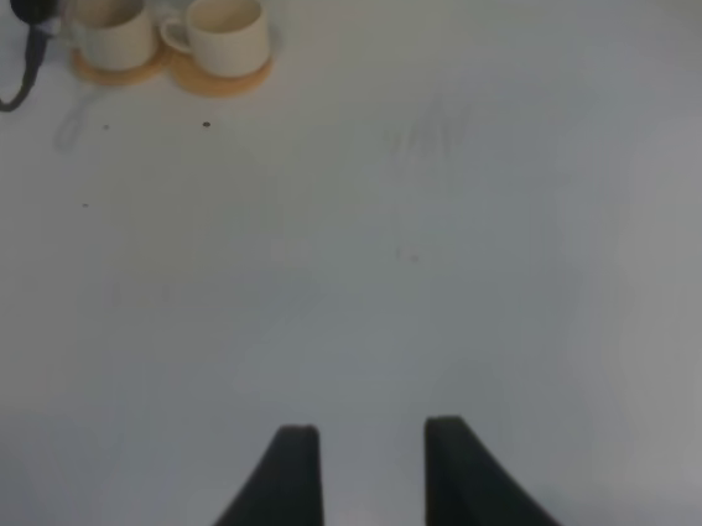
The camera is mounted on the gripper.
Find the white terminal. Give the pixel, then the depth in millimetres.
The camera can't see the white terminal from here.
At which pixel can you see a white table, and how far away, in millimetres?
(463, 277), 422 mm
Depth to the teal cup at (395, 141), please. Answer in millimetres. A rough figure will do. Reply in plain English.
I can't find the teal cup in this picture.
